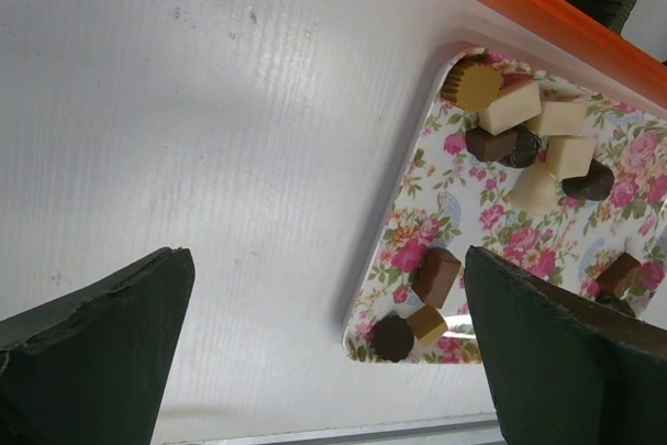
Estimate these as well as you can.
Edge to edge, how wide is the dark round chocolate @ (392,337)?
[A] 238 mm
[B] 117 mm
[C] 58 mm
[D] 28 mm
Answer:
[D]
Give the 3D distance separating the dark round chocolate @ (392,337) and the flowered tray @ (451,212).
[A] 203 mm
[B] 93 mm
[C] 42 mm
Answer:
[B]
